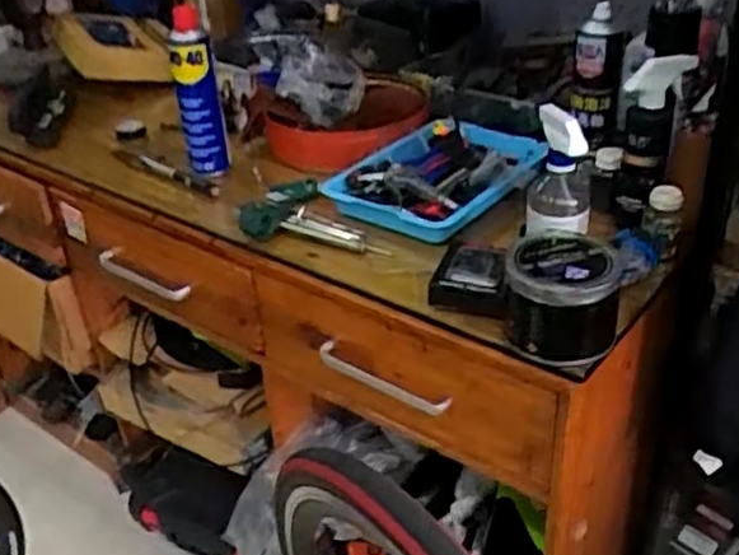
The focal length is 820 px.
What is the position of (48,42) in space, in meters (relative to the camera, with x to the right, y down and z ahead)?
(-0.691, -0.507, 1.818)

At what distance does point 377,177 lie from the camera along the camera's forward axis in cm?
120.4

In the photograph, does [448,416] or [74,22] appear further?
[74,22]

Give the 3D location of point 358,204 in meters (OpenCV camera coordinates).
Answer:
(-0.016, -0.104, 1.172)

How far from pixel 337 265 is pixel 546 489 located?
1.278ft

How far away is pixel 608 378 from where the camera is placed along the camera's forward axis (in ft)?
3.556

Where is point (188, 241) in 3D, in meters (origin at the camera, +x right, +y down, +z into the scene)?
(-0.264, -0.053, 1.218)

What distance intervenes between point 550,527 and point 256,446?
22.38 inches

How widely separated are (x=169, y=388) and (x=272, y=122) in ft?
1.657

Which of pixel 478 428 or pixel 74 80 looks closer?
pixel 478 428

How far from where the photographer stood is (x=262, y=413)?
1.395 metres

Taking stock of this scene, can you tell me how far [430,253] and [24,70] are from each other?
103.1 centimetres

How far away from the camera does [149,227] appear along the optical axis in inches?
49.75

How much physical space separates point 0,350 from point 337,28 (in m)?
1.116

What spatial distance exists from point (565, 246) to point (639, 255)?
19.8 centimetres

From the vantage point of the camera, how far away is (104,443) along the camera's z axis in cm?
191.1

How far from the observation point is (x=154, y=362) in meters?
1.514

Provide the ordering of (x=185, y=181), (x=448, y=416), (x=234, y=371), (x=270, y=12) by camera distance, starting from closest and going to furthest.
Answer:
(x=448, y=416), (x=185, y=181), (x=234, y=371), (x=270, y=12)

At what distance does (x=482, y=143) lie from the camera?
4.432 feet

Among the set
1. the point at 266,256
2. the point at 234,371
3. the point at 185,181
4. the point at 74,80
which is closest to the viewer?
the point at 266,256

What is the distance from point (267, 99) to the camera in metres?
1.453

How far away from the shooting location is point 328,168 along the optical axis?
138.8 centimetres

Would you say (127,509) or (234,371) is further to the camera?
(127,509)
